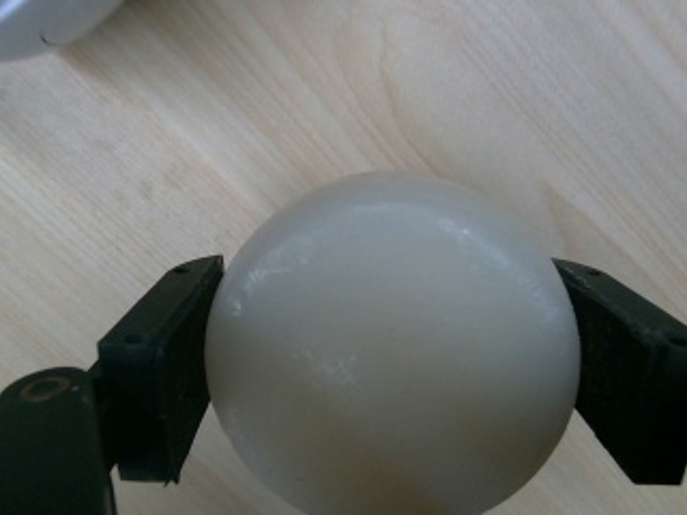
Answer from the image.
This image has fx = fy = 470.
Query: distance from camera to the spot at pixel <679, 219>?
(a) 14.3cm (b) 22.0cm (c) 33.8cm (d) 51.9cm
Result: a
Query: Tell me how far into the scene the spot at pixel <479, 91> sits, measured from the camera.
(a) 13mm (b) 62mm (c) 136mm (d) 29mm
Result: c
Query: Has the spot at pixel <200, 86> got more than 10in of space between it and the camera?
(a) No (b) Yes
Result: a
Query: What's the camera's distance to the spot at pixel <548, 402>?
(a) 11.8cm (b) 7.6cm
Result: b
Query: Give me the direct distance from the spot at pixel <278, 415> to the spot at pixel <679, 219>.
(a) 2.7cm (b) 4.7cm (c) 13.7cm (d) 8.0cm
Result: c
